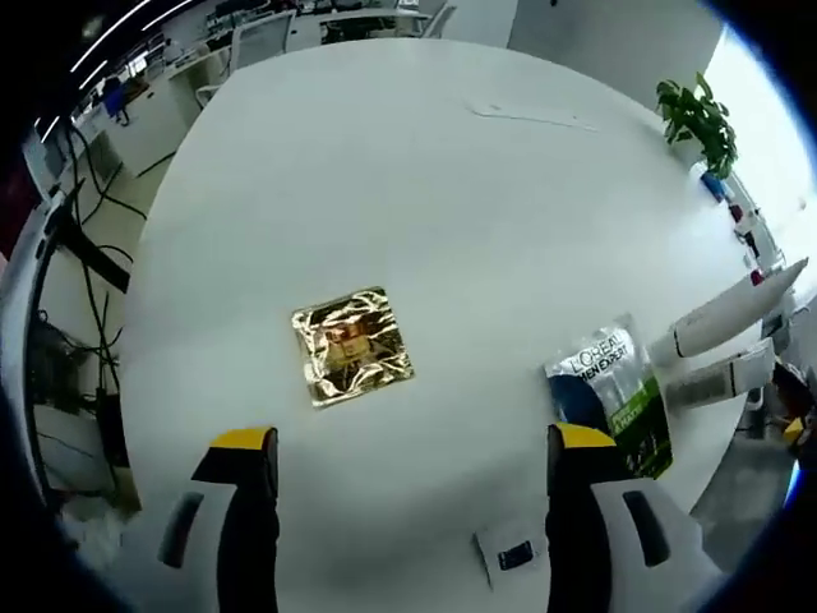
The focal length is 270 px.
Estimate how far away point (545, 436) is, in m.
0.15
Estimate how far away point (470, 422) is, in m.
0.15
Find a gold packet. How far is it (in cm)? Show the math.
Location: (350, 339)
Edges: (304, 361), (397, 329)
Apparent span = sqrt((397 - 304)**2 + (361 - 329)**2) = 98 px
Actual span ~ 6.3 cm
Depth = focal length * actual span / apparent span = 270 * 6.3 / 98 = 17.4 cm
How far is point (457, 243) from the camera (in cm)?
19.8
